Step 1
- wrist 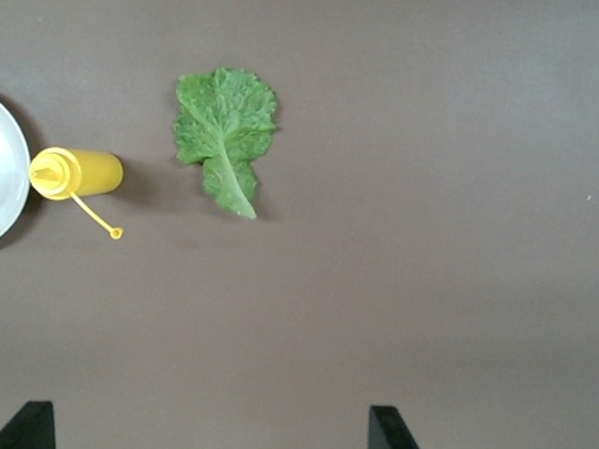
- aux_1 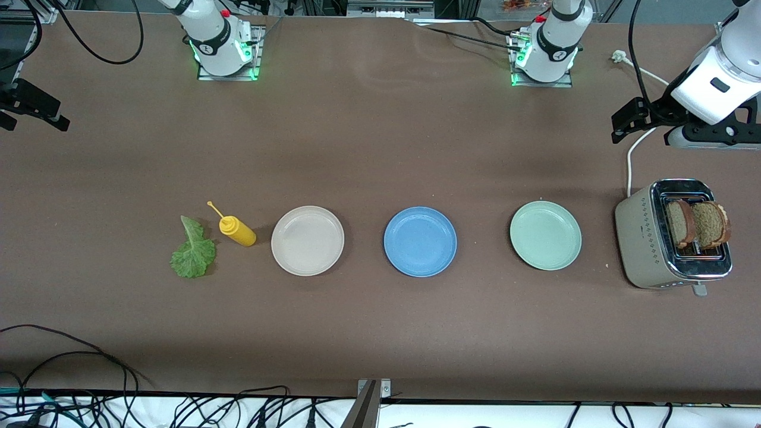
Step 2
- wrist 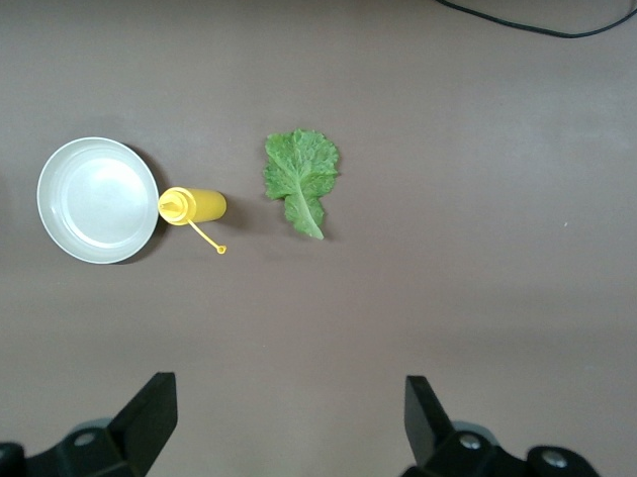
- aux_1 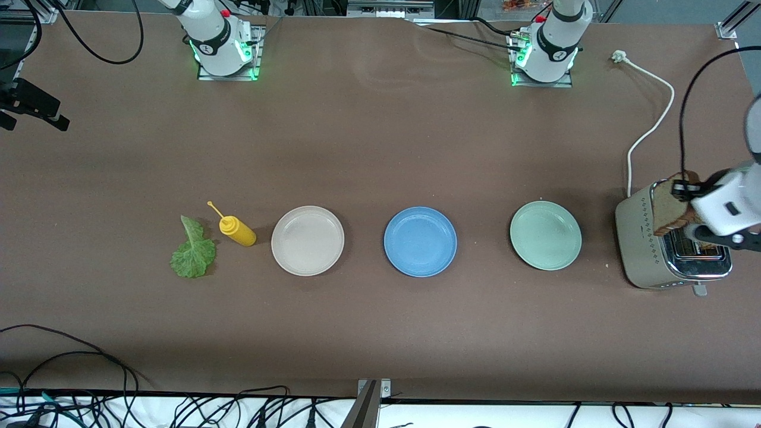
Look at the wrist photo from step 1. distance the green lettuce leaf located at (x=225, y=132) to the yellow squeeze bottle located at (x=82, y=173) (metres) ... 0.170
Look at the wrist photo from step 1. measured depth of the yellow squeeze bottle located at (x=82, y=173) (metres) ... 0.476
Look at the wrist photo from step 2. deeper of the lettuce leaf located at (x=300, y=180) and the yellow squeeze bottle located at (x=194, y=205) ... lettuce leaf
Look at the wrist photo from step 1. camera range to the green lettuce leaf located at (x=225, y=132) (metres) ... 0.586
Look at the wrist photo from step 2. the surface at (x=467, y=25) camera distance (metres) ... 0.577
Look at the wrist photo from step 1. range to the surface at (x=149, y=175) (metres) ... 0.611
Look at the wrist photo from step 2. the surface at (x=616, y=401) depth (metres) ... 0.618
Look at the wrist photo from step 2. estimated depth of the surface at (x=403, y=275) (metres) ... 0.620
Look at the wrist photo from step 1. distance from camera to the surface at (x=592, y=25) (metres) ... 0.607
